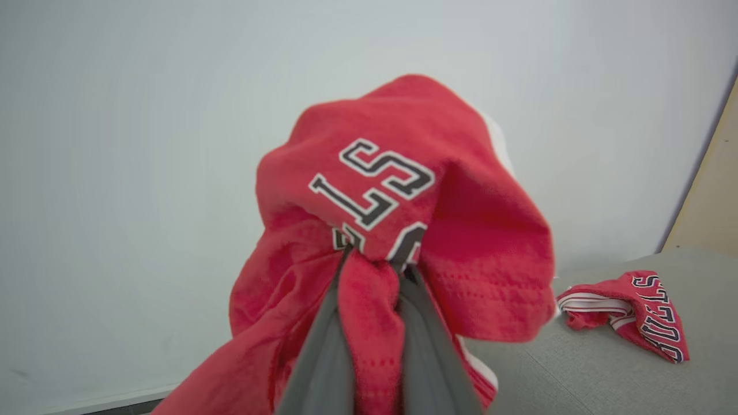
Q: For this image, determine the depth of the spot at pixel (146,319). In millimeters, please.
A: About 578 millimeters
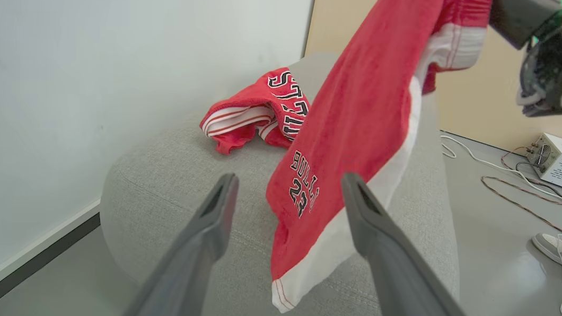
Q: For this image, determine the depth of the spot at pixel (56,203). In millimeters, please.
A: About 557 millimeters
